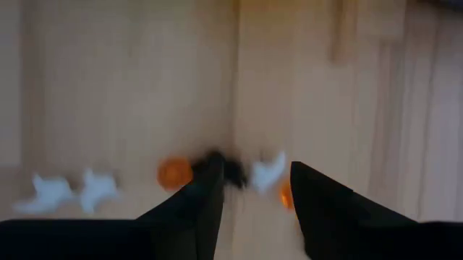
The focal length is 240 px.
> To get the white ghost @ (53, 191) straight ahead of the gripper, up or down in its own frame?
down
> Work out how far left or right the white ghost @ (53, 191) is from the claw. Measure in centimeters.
13 cm left
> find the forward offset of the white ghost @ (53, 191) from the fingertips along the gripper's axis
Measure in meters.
about 0.03 m
